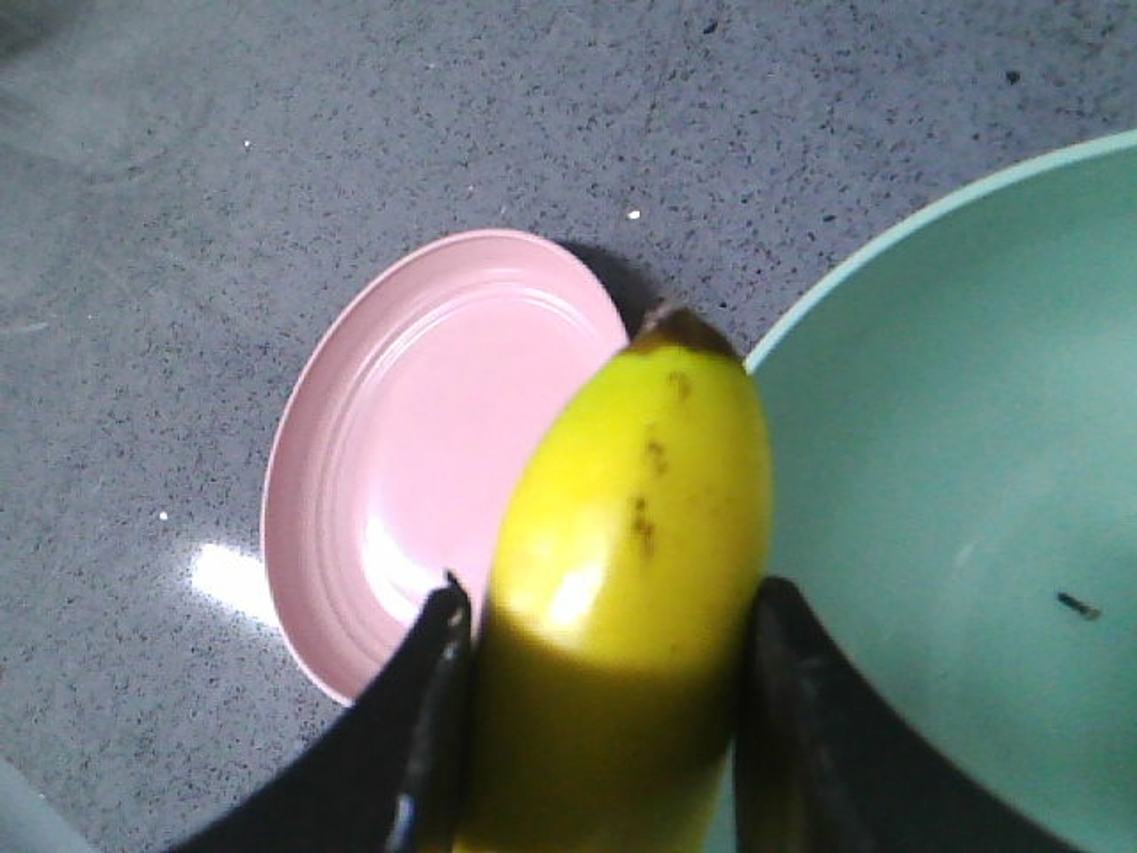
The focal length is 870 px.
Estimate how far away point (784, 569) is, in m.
0.225
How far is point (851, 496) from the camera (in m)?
0.230
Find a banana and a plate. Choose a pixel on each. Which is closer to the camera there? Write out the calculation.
Banana: at (629, 560), depth ≈ 9.5 cm
Plate: at (423, 400), depth ≈ 39.0 cm
Depths: 9.5 < 39.0
Answer: banana
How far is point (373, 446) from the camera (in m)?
0.400
